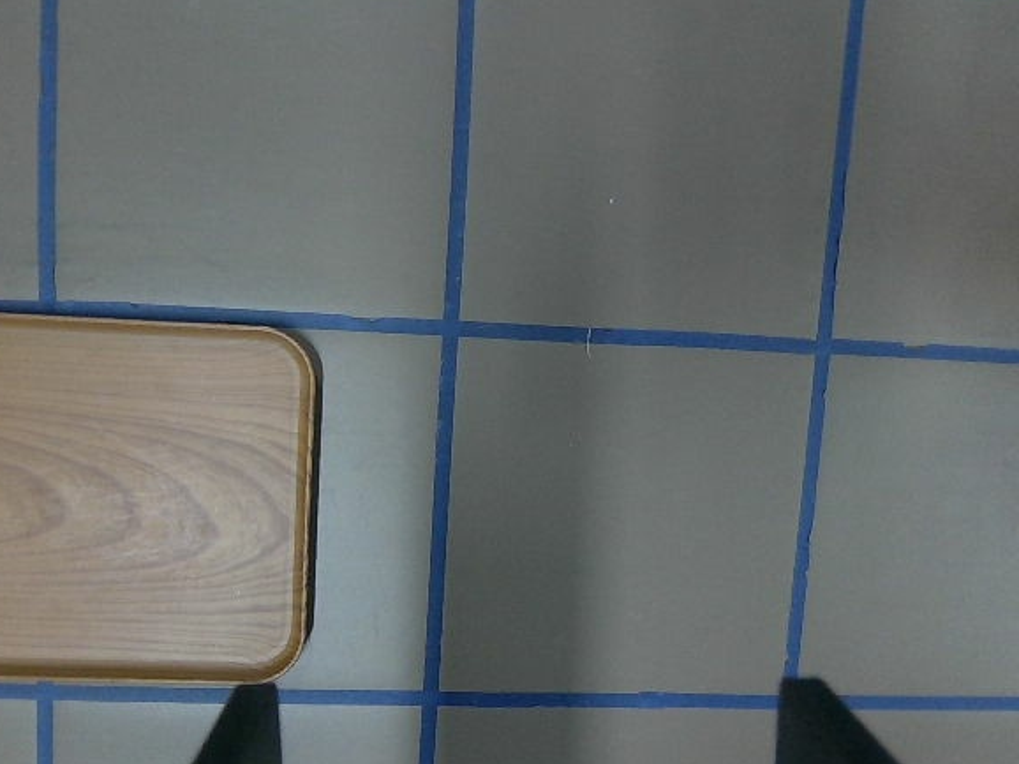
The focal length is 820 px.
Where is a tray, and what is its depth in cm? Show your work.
Pixel: (85, 491)
Edge pixels: (96, 680), (107, 319)
Size in pixels = √((107 − 96)² + (680 − 319)²) = 361 px
Actual size ≈ 22.7 cm
Distance from the camera = focal length × actual size ÷ size in pixels = 820 × 22.7 ÷ 361 = 51.6 cm
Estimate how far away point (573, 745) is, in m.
0.543
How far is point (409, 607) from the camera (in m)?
0.525
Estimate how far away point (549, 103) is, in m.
0.501
